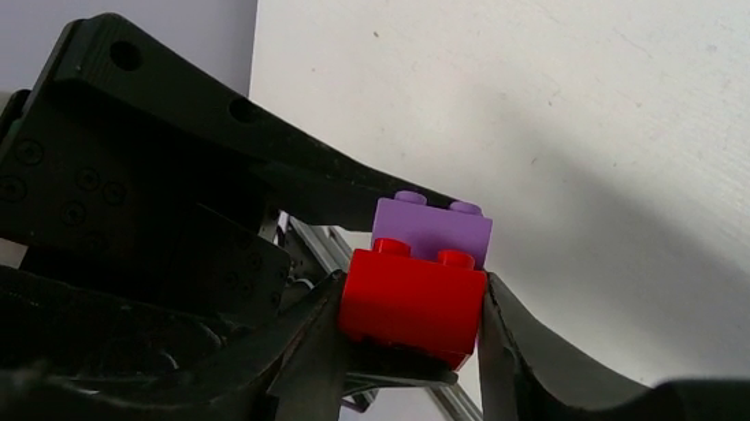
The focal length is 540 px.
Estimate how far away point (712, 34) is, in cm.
24.8
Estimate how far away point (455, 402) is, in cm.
45.1
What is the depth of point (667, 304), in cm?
28.6
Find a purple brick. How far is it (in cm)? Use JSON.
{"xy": [433, 230], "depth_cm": 14.5}
